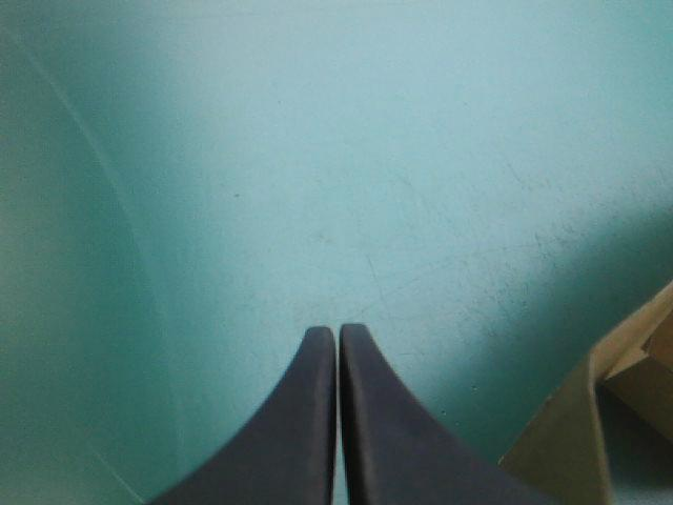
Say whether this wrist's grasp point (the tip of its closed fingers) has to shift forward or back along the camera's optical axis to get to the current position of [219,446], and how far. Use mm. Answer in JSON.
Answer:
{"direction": "forward", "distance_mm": 202}

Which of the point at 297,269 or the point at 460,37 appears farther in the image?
the point at 460,37

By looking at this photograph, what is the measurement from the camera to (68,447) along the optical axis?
0.310 meters

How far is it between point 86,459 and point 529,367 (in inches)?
11.59

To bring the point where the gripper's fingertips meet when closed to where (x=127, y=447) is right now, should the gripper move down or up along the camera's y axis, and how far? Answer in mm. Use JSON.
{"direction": "down", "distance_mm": 101}

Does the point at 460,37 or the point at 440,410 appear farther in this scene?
the point at 460,37

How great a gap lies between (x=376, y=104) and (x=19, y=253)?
11.72 inches

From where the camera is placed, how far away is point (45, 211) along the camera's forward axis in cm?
37.1

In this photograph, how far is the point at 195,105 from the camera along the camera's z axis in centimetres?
42.8

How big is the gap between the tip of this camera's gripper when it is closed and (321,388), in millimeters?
33

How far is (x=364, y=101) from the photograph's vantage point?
0.456m

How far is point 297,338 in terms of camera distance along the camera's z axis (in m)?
0.358

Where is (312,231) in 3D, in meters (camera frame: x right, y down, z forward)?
(-0.015, 0.004, 0.395)

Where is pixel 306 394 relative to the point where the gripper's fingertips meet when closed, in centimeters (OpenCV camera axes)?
(-0.6, -0.4, -3.4)

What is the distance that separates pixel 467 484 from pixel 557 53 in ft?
1.761

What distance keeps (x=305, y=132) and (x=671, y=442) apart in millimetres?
352

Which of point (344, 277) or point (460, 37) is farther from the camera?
point (460, 37)

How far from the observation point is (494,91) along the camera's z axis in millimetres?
482

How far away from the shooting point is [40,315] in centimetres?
34.0

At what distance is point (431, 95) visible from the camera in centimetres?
46.9

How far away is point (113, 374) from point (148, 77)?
24.0 centimetres

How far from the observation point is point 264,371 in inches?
13.60

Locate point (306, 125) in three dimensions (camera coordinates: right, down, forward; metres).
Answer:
(-0.022, -0.085, 0.436)

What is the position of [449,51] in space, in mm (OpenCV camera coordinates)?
(111, -167, 496)

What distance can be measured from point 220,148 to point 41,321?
175 mm
